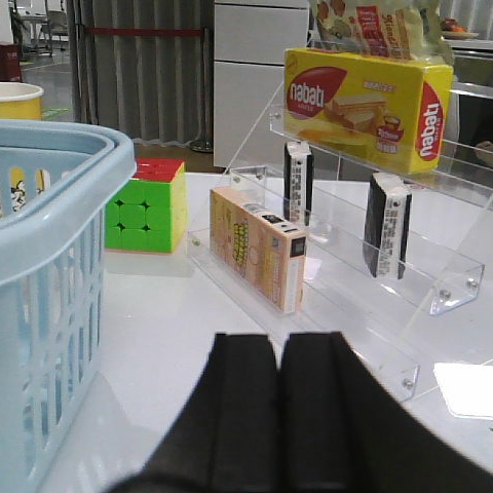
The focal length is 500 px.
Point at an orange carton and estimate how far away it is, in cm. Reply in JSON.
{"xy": [258, 248], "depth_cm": 50.3}
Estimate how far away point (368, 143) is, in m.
0.48
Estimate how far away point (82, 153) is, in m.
0.37
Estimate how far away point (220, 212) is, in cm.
56.0
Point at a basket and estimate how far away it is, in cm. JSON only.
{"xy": [16, 278], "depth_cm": 19.9}
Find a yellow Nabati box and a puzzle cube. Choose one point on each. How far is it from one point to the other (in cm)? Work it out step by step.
Yellow Nabati box: at (371, 92), depth ≈ 45.9 cm
Puzzle cube: at (147, 205), depth ≈ 58.0 cm
Gap across the image ≈ 25.1 cm
Depth gap = 58.0 - 45.9 = 12.1 cm
Total distance = √(gap across the image² + depth gap²) = √(25.1² + 12.1²) = 27.9 cm
